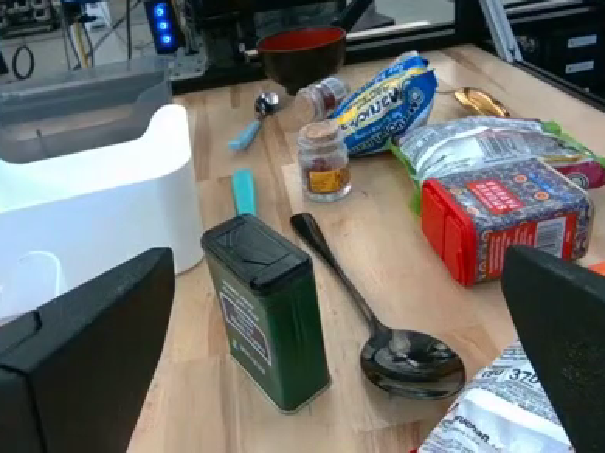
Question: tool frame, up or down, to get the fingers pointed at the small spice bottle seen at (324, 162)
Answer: Down.

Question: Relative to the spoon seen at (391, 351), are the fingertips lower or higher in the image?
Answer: Higher.

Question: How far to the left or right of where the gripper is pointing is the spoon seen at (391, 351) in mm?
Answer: 40 millimetres right.

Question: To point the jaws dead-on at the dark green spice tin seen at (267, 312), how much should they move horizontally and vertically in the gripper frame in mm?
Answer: 22 millimetres left, then 75 millimetres down.

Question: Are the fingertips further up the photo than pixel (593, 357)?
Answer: Yes.

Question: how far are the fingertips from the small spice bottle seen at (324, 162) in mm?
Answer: Approximately 293 millimetres.

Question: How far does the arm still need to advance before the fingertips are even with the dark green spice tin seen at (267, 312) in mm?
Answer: Approximately 90 millimetres.

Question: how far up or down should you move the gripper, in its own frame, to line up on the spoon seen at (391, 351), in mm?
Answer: 117 millimetres down.

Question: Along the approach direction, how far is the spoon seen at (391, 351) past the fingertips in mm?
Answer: Approximately 117 millimetres.

